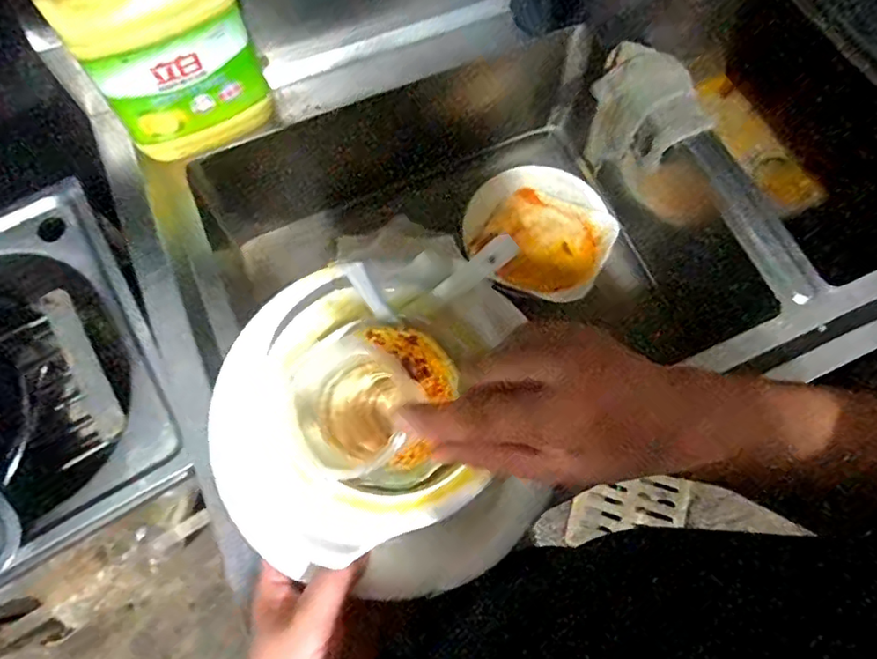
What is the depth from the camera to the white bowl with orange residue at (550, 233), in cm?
79.1
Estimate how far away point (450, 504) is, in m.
0.32
